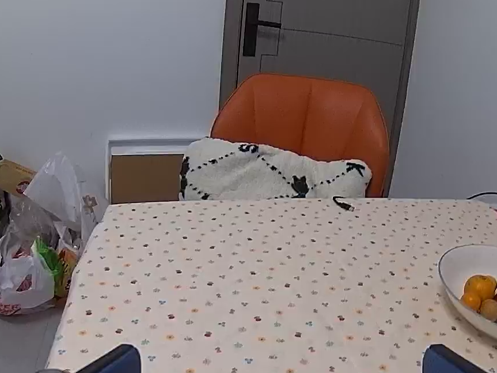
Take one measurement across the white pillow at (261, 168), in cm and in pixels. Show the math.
True size ≈ 47.2 cm
Edges: (181, 169), (368, 167)
Size in the image = sqrt((368 - 181)^2 + (169 - 167)^2) = 187 px
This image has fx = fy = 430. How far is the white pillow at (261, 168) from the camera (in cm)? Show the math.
Depth = focal length * true size / size in the image = 430 * 47.2 / 187 = 108.5 cm
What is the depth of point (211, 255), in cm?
54.2
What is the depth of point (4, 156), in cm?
161.4
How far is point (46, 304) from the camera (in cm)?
149.1
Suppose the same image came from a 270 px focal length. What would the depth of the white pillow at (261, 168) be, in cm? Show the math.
Depth = focal length * true size / size in the image = 270 * 47.2 / 187 = 68.1 cm
